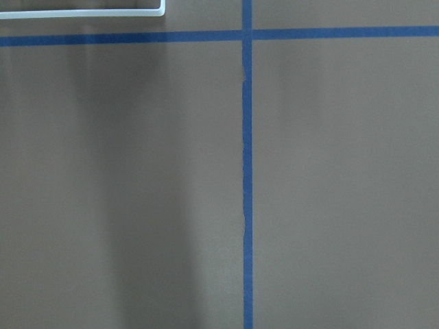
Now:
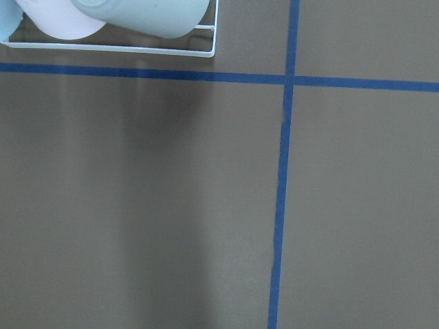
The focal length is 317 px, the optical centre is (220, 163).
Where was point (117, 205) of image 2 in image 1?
[77, 182]
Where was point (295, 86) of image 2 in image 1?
[253, 41]
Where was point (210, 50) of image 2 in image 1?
[158, 6]
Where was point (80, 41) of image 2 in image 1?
[21, 8]
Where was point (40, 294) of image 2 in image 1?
[8, 278]
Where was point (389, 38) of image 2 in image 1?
out of view
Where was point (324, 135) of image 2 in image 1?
[288, 92]
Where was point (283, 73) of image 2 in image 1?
[240, 28]
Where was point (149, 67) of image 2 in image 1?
[97, 32]
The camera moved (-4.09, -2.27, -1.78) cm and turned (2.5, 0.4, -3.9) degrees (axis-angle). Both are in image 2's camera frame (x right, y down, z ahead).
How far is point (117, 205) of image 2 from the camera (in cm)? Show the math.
In image 1: (77, 182)
Lens distortion: small
Without the rotation = (77, 182) rotated by (-2.5, -0.4, 3.9) degrees = (72, 186)
Shift in x = 72 - 117 = -45 px
Pixels from centre = 72 - 220 = -148 px
Depth = (focal length * move right - pixels from centre * move ahead) / shift = (317 * (-4.09) - (-148) * (-1.78)) / (-45) = (-1296.53 - 263.44) / (-45) = -1559.97 / (-45) = 34.7 cm
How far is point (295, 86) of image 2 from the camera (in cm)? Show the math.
In image 1: (253, 41)
Lens distortion: small
Without the rotation = (253, 41) rotated by (-2.5, -0.4, 3.9) degrees = (258, 59)
Shift in x = 258 - 295 = -37 px
Pixels from centre = 258 - 220 = 38 px
Depth = (focal length * move right - pixels from centre * move ahead) / shift = (317 * (-4.09) - 38 * (-1.78)) / (-37) = (-1296.53 - (-67.64)) / (-37) = -1228.89 / (-37) = 33.2 cm
